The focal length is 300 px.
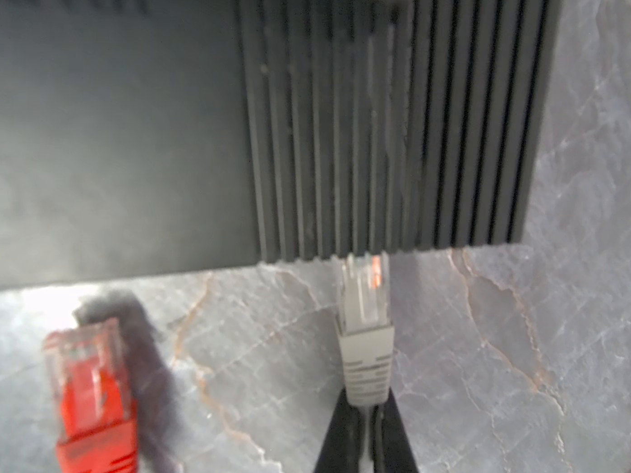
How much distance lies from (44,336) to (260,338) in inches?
1.81

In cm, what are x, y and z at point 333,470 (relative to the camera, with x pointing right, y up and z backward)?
(0.4, -4.6, -6.5)

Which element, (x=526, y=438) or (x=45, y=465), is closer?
(x=45, y=465)

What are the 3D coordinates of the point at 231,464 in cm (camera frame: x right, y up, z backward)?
(-2.4, -6.4, -9.8)

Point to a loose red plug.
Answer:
[93,416]

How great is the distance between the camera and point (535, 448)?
0.120 m

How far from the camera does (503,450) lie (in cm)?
11.7

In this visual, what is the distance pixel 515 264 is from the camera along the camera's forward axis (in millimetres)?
90

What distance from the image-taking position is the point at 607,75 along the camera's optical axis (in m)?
0.075

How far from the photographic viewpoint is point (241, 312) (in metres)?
0.083

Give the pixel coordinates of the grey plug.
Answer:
[365,346]

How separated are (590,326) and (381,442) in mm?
97

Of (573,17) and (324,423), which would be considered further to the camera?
(324,423)

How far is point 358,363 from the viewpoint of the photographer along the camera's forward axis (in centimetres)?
7.3

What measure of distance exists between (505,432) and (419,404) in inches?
1.81

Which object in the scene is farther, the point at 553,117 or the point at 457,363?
the point at 457,363

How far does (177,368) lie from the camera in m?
0.085

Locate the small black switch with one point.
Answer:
(393, 111)

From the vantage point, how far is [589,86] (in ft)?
0.246

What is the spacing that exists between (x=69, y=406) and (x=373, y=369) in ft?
0.210
